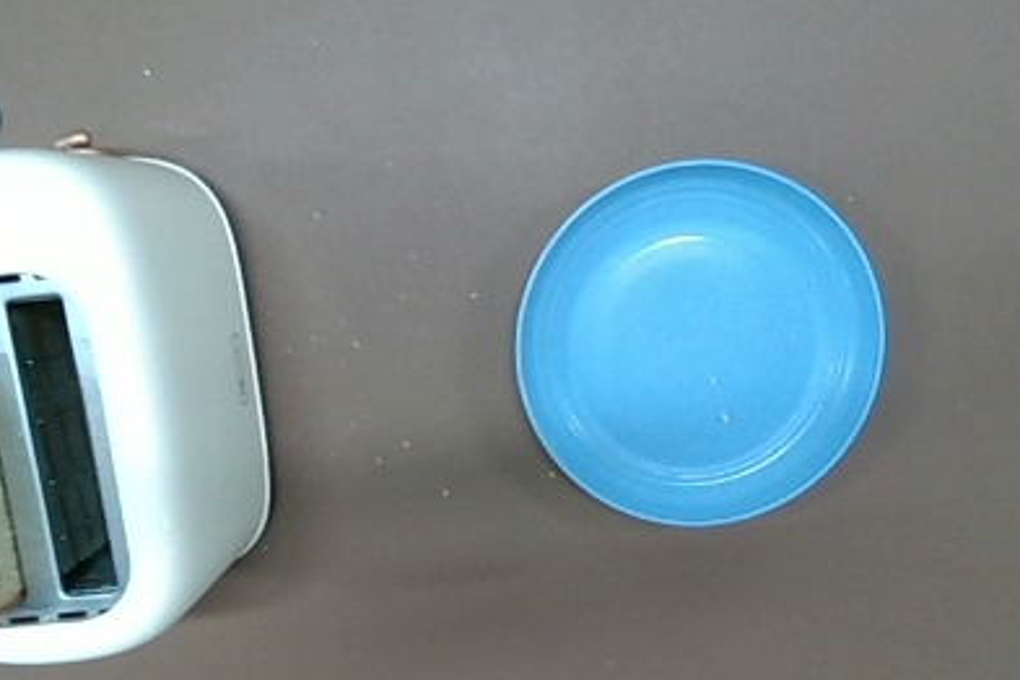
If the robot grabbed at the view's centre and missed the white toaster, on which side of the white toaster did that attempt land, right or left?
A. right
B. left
A
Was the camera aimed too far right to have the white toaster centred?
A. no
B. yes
B
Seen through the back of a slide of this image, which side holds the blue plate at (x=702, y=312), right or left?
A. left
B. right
A
